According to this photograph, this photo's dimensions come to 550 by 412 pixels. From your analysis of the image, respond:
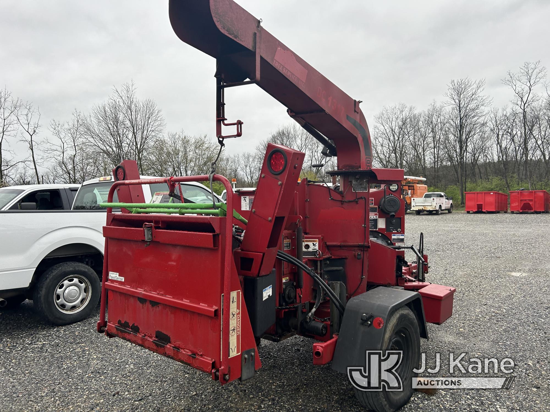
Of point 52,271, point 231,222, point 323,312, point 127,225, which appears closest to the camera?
point 231,222

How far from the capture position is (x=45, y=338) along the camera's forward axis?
15.9ft

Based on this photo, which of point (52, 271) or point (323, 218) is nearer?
point (323, 218)

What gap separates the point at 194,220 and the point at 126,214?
2.80 feet

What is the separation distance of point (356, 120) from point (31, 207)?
194 inches

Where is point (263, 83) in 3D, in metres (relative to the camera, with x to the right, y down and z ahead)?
(-0.10, -1.09, 3.26)

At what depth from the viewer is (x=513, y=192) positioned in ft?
90.3

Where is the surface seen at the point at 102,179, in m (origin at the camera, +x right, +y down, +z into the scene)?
(-2.92, -0.44, 6.19)

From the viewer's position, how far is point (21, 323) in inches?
213

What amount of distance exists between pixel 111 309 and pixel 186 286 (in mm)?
1027

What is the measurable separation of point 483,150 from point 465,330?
46821 millimetres

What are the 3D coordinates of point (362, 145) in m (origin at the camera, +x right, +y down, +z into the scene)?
(0.99, -0.69, 4.13)

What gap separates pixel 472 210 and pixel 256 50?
31318 millimetres

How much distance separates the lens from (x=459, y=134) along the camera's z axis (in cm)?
4225

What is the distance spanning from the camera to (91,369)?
3.95 metres

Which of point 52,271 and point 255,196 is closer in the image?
point 255,196

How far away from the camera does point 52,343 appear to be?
15.4 ft

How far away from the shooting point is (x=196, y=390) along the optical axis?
11.3ft

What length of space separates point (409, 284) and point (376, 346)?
6.55 ft

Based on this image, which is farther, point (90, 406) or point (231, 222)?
point (90, 406)

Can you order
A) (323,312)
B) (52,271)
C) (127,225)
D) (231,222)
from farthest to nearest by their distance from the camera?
1. (52,271)
2. (323,312)
3. (127,225)
4. (231,222)

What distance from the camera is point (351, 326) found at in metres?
3.01

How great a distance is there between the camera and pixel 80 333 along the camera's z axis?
497cm
